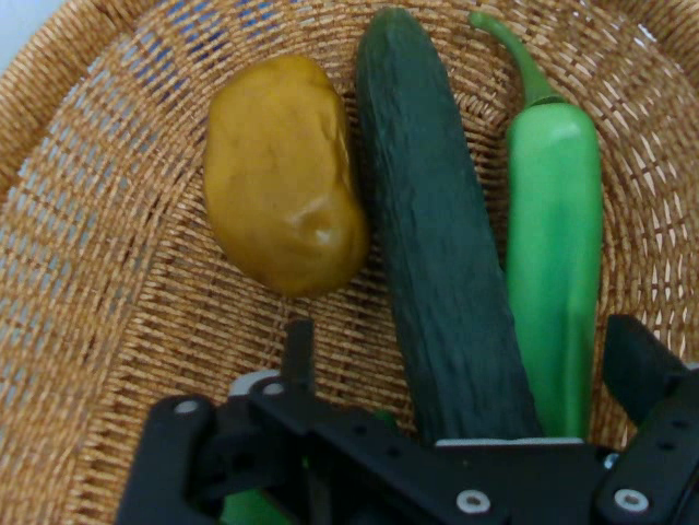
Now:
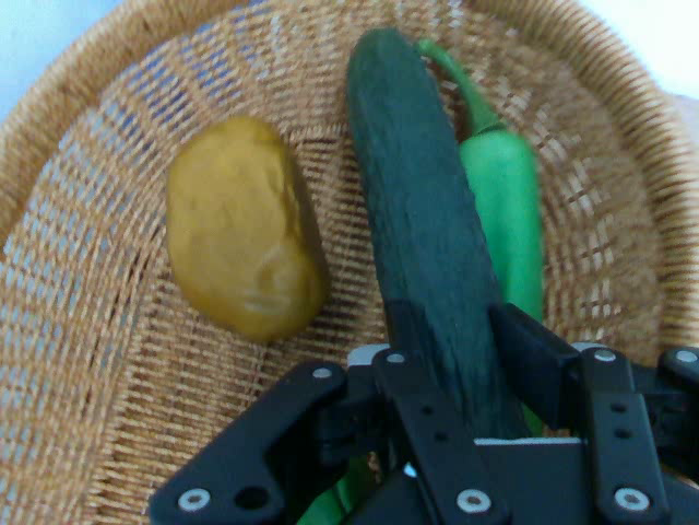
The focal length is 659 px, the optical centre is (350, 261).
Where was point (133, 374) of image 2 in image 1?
[144, 322]
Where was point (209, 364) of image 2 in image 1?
[227, 318]
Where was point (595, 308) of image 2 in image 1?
[654, 292]
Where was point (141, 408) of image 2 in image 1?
[149, 359]
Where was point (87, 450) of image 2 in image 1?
[87, 398]
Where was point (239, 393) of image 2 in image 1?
[259, 351]
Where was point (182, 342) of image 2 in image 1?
[200, 293]
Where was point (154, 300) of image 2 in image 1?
[172, 246]
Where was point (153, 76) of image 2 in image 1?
[195, 8]
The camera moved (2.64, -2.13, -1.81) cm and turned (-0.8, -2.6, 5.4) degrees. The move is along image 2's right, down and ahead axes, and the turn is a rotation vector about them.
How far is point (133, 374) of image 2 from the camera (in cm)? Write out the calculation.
Match in image 1: (144, 322)
Lens distortion: small
With the camera's turn undone = (144, 322) rotated by (0.8, 2.6, -5.4) degrees = (183, 329)
Disparity in x = 183 - 133 = 50 px
Pixels from centre = 183 - 350 = -167 px
Depth = (focal length * move right - pixels from centre * move ahead) / disparity = (659 * 2.64 - (-167) * (-1.81)) / 50 = (1739.76 - 302.27) / 50 = 1437.49 / 50 = 28.7 cm
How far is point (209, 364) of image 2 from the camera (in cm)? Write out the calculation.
Match in image 1: (227, 318)
Lens distortion: small
With the camera's turn undone = (227, 318) rotated by (0.8, 2.6, -5.4) degrees = (263, 318)
Disparity in x = 263 - 209 = 54 px
Pixels from centre = 263 - 350 = -87 px
Depth = (focal length * move right - pixels from centre * move ahead) / disparity = (659 * 2.64 - (-87) * (-1.81)) / 54 = (1739.76 - 157.47) / 54 = 1582.29 / 54 = 29.3 cm
